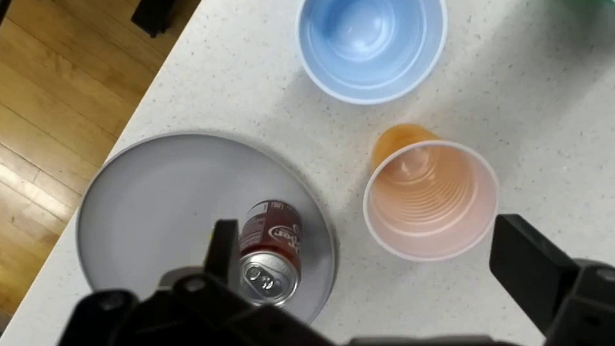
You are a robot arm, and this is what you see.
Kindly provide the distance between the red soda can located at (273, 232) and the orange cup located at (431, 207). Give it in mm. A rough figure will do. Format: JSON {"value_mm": 134}
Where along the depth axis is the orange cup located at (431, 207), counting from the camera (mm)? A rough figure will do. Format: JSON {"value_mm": 402}
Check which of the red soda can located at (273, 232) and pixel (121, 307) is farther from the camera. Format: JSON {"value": "red soda can located at (273, 232)"}
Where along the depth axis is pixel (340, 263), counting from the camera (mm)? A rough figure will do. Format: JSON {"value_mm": 486}
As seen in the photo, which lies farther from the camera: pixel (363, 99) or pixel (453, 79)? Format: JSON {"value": "pixel (453, 79)"}
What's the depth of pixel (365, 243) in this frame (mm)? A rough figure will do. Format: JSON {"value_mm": 477}
